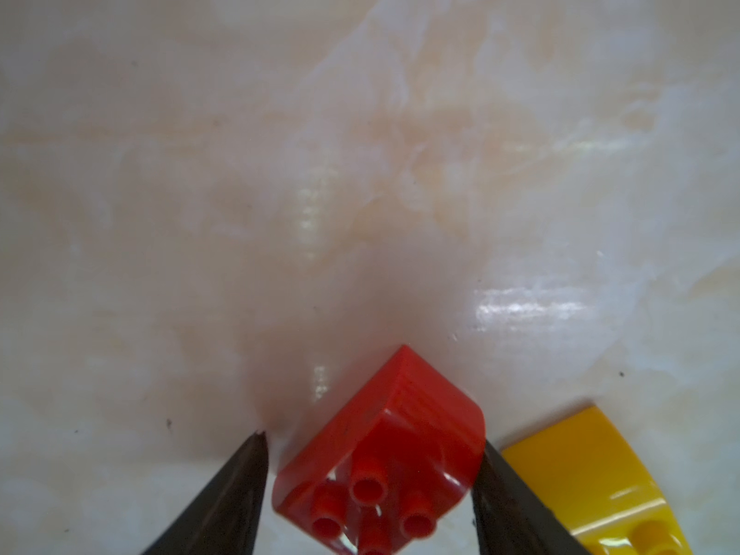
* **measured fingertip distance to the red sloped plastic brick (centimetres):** 1.8
